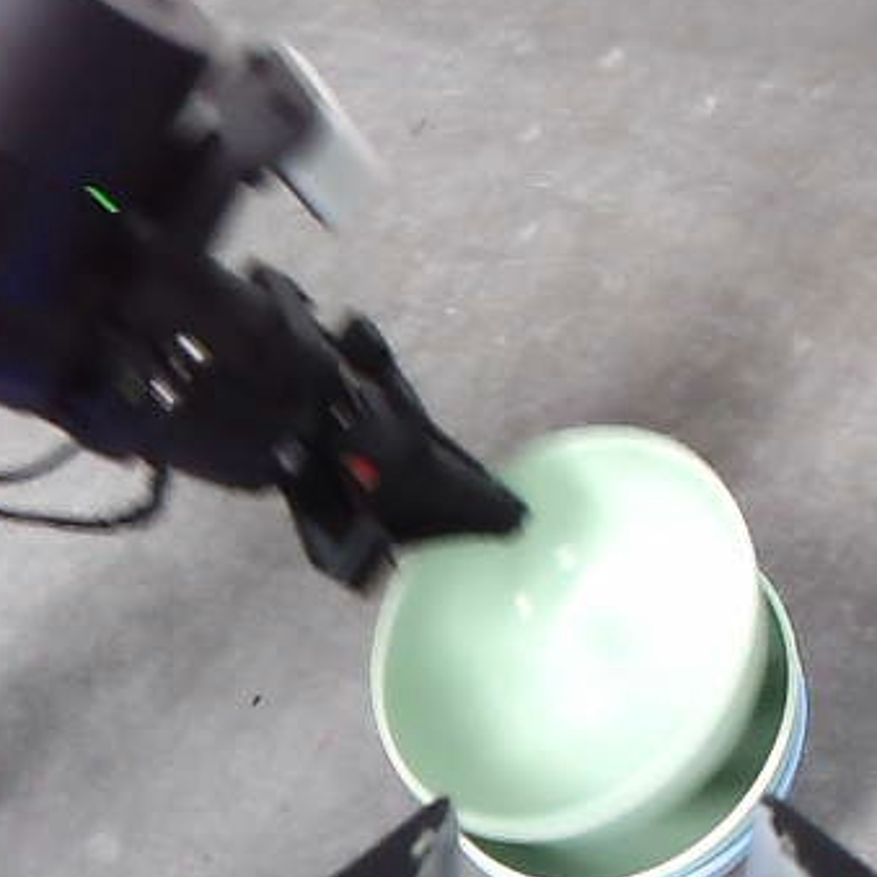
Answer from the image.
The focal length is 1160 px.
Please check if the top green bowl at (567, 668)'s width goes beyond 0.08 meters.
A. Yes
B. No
A

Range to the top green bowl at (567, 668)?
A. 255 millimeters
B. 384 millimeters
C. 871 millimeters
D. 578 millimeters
B

